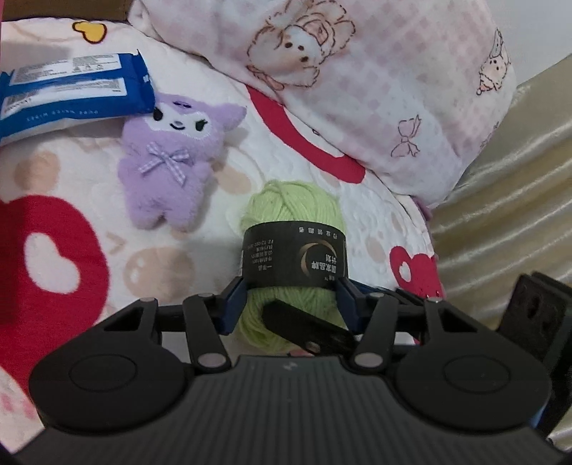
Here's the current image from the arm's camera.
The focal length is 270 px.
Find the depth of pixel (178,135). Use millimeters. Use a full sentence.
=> Looking through the camera, pixel (178,135) is about 159 millimeters away.
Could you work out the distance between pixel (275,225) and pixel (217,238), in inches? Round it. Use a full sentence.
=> The distance of pixel (275,225) from pixel (217,238) is about 3 inches.
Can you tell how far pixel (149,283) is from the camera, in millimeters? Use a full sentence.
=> Pixel (149,283) lies at roughly 152 millimeters from the camera.
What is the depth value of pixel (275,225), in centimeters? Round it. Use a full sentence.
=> Seen from the camera, pixel (275,225) lies at a depth of 15 centimeters.
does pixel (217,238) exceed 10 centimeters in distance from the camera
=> Yes
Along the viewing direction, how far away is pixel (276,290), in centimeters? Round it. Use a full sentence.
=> Along the camera's viewing axis, pixel (276,290) is 14 centimeters out.
